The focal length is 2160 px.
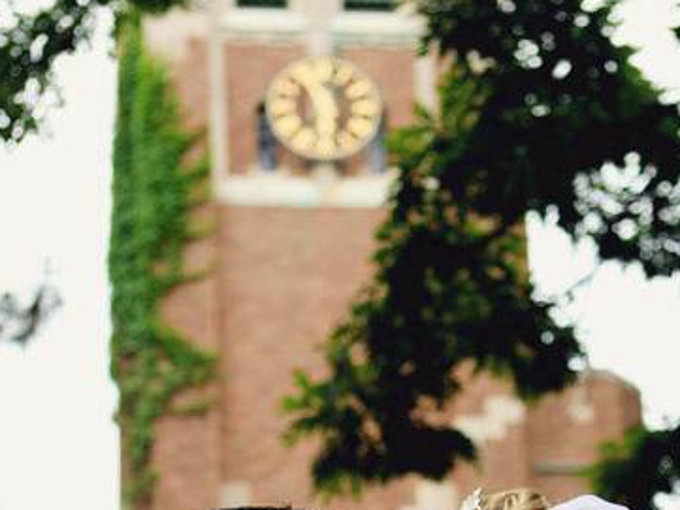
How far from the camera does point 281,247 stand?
107 feet

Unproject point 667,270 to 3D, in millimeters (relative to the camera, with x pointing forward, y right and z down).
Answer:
(10737, 1632, 75)

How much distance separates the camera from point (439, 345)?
472 inches

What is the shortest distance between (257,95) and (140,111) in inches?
71.2

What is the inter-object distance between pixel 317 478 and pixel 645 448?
6.23 ft

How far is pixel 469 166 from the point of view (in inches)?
448

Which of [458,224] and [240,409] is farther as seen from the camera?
[240,409]

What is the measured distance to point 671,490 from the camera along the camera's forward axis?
11.3 metres

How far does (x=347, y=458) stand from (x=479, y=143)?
2047 millimetres

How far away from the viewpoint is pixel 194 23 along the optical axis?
33301 millimetres

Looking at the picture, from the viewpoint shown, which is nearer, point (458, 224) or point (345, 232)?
point (458, 224)

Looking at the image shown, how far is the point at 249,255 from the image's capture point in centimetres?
3251

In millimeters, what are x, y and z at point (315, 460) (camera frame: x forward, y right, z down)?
(12262, -139, 1166)

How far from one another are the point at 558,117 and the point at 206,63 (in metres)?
22.7

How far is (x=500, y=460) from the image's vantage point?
31.4 metres

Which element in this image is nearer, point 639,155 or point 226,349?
point 639,155

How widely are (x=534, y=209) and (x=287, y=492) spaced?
19.9 meters

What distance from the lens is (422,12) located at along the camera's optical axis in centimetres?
1154

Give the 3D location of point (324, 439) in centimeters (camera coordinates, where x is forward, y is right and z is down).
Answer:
(1229, -9, 105)

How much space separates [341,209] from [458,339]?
68.4 ft

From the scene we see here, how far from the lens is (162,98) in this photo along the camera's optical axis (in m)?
32.7
